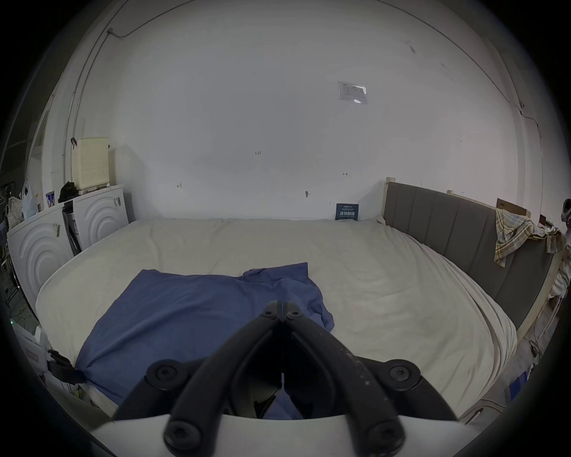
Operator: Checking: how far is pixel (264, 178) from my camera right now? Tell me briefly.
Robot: 44.0 inches or so.
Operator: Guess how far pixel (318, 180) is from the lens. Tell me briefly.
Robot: 44.2 inches or so.
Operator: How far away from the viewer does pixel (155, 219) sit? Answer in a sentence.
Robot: I'd estimate 44.8 inches.
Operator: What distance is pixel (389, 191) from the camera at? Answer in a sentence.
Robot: The camera is 40.0 inches from pixel (389, 191).
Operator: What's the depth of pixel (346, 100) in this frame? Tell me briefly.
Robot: 36.3 inches, roughly.
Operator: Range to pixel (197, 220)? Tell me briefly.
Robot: Around 42.6 inches.
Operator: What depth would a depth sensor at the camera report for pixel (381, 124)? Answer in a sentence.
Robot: Its depth is about 38.1 inches.
